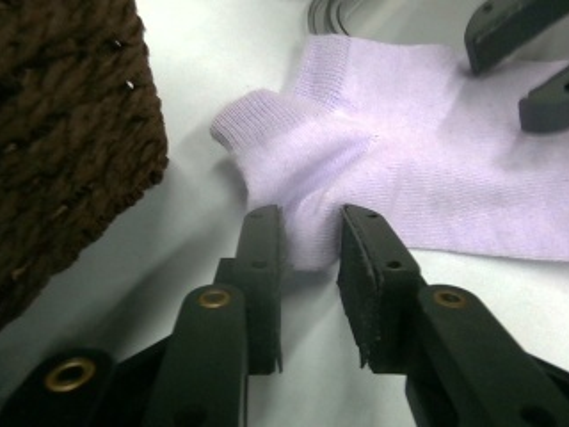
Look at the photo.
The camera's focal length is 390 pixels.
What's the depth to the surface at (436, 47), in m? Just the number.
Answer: 0.136
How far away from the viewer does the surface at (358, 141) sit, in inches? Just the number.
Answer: 4.3
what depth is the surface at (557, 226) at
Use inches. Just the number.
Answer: 4.3
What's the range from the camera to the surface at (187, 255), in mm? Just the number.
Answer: 110
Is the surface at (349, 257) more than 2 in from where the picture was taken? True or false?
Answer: True.
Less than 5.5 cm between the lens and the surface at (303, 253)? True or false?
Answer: False.
